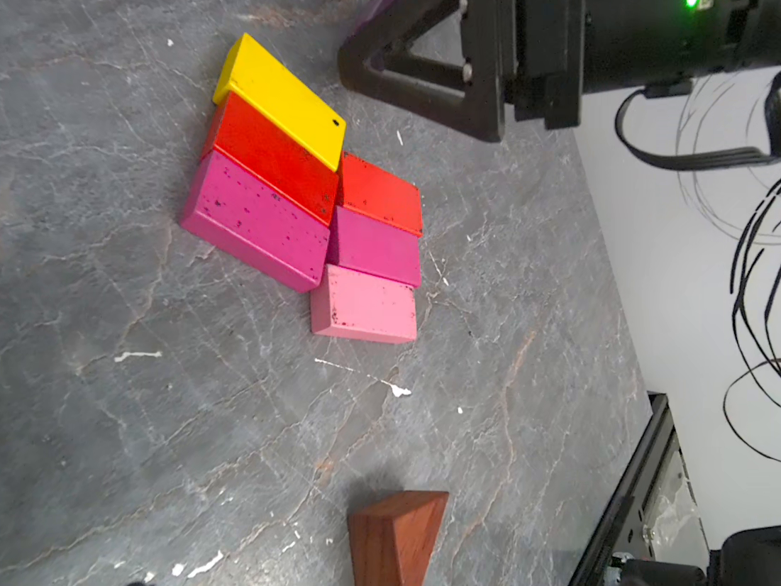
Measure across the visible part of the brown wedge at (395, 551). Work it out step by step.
Real size ≈ 3.7 cm
Edge pixels: (349, 537), (429, 562)
Apparent size = sqrt((429 - 349)^2 + (562 - 537)^2) = 84 px
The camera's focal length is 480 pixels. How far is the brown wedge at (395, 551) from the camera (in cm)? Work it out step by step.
Distance = focal length * real size / apparent size = 480 * 3.7 / 84 = 21.1 cm
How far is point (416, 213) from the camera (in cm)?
27.4
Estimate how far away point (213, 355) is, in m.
0.186
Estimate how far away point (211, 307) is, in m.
0.189
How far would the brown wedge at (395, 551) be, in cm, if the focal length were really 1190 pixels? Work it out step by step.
Distance = focal length * real size / apparent size = 1190 * 3.7 / 84 = 52.4 cm
